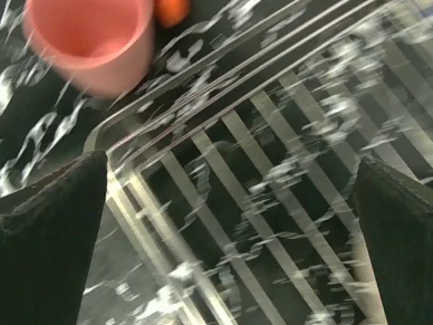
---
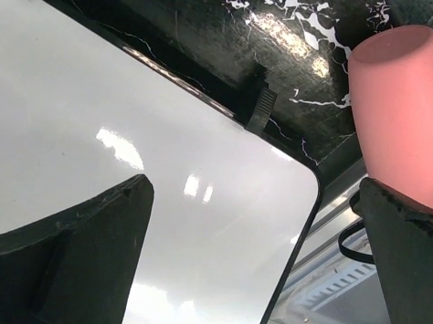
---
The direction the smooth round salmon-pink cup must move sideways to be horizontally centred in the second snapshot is left.
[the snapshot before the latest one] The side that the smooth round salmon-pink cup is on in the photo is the left.
